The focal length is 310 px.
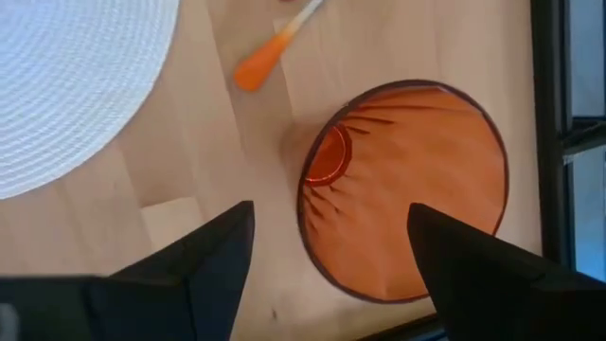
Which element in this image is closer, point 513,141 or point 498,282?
point 498,282

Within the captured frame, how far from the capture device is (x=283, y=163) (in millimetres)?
249

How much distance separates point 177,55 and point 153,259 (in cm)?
20.3

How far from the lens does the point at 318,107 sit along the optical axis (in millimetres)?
251

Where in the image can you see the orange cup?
[407, 193]

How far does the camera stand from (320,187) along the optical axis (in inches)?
9.87

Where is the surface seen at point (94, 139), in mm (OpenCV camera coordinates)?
(-150, -21, 222)

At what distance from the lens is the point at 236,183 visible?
0.243 m

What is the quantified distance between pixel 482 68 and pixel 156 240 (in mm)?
312

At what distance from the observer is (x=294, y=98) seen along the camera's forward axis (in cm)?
24.7

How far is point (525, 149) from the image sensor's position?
285mm

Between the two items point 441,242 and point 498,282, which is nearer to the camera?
point 498,282

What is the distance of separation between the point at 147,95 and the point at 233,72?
6.5cm

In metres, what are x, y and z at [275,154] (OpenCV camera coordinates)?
(-0.021, -0.012, 0.247)

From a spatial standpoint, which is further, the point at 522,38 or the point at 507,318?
the point at 522,38

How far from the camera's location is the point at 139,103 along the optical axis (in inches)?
8.87

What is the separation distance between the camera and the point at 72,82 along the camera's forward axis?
217 millimetres

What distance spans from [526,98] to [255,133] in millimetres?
251
